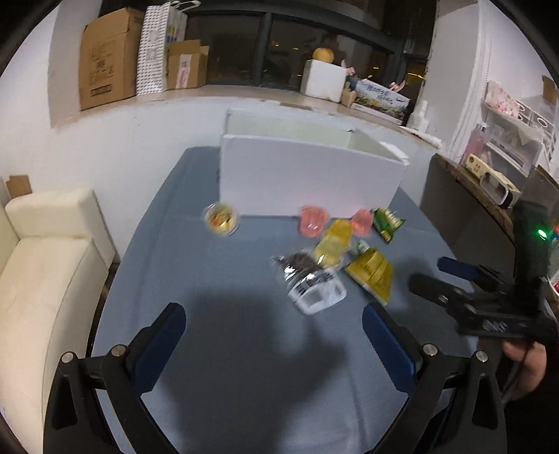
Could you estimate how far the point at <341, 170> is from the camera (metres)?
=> The camera is 0.277 metres from the point at <341, 170>.
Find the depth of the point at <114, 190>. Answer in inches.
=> 21.8 inches from the camera.
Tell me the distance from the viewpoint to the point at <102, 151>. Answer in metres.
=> 0.451 metres.
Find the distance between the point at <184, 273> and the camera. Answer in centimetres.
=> Close to 22.4 centimetres.
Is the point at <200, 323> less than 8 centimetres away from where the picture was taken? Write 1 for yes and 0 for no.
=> 0
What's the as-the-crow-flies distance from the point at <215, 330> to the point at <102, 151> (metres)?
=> About 0.650 metres.
